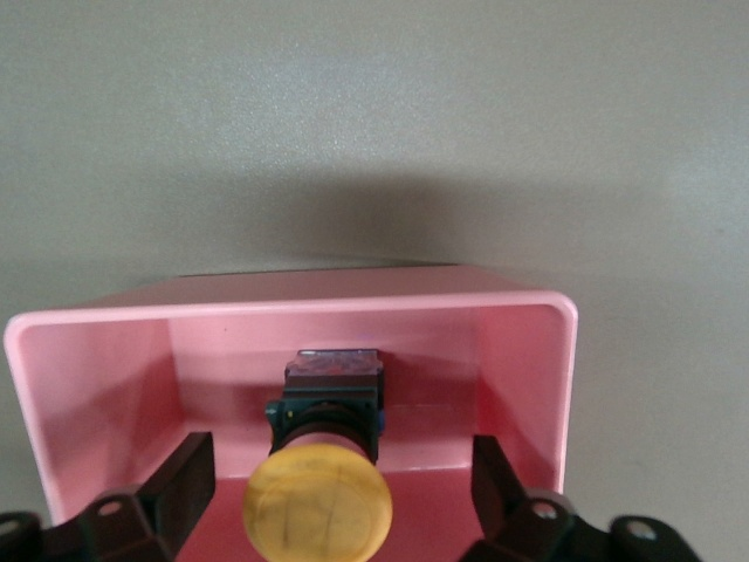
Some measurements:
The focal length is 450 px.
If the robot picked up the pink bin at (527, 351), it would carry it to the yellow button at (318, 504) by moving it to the left in the frame.
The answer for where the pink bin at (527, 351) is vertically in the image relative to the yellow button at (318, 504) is up.
